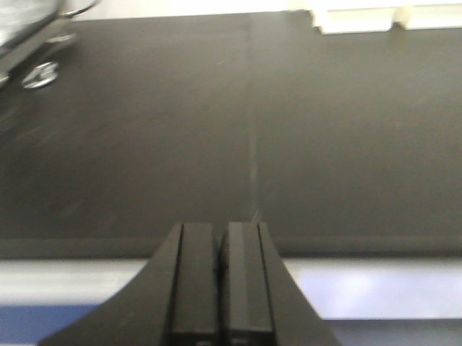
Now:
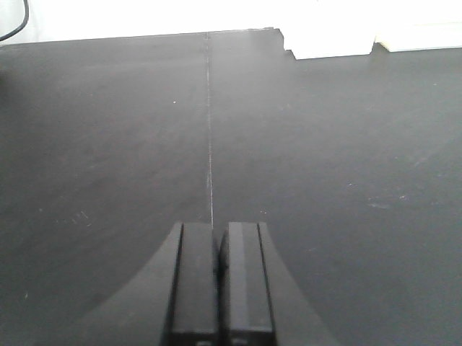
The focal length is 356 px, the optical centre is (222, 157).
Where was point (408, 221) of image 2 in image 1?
[397, 141]
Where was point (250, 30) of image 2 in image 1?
[284, 11]
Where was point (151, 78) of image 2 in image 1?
[199, 47]
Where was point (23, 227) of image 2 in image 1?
[118, 137]
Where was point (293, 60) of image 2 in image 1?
[321, 35]
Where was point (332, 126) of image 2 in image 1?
[348, 82]
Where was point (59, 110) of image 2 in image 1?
[129, 68]
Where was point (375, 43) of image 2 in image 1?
[393, 22]
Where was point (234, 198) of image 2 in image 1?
[268, 125]
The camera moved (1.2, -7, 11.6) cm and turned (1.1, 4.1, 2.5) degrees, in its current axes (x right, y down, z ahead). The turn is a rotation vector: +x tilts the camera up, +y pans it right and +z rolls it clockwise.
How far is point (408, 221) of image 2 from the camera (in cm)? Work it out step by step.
Match in image 1: (397, 141)
Lens distortion: small
With the camera's turn undone = (397, 141) rotated by (-1.1, -4.1, -2.5) degrees = (366, 141)
Disparity in y = 141 - 221 = -80 px
Pixels from centre = 141 - 157 = -16 px
Depth = (focal length * move down - pixels from centre * move ahead) / disparity = (356 * (-7) - (-16) * 11.6) / (-80) = (-2492 - (-185.6)) / (-80) = -2306.4 / (-80) = 28.8 cm
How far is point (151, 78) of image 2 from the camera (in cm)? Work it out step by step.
Match in image 1: (199, 47)
Lens distortion: small
With the camera's turn undone = (199, 47) rotated by (-1.1, -4.1, -2.5) degrees = (169, 55)
Disparity in y = 55 - 78 = -23 px
Pixels from centre = 55 - 157 = -102 px
Depth = (focal length * move down - pixels from centre * move ahead) / disparity = (356 * (-7) - (-102) * 11.6) / (-23) = (-2492 - (-1183.2)) / (-23) = -1308.8 / (-23) = 56.9 cm
